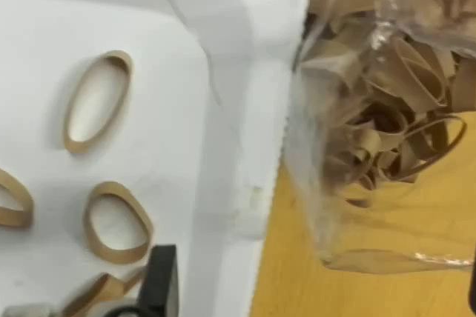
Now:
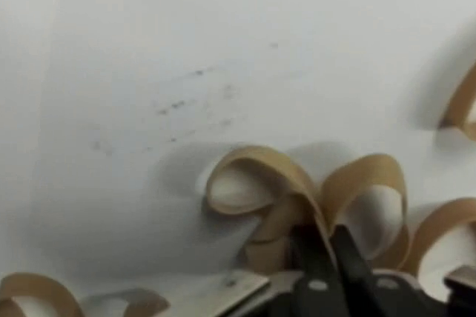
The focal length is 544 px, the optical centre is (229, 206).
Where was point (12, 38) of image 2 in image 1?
out of view
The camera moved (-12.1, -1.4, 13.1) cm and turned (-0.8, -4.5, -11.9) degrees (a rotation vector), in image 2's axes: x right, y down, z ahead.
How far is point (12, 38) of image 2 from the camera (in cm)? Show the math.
Same point in image 1: out of view, so can't triangulate
Depth by eye ≈ 15.4 cm
